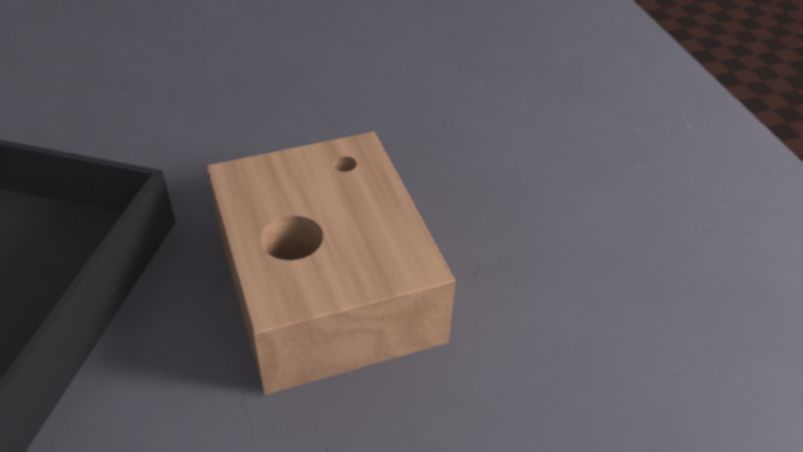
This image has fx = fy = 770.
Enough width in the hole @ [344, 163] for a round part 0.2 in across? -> Yes
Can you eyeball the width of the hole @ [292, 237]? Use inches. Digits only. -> 1.0
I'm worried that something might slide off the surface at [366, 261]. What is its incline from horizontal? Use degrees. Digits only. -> 0
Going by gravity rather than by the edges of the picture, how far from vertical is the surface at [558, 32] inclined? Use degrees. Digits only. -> 90
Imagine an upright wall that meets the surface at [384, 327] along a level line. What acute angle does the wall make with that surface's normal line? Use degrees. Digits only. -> 90
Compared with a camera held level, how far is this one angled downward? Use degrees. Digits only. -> 45
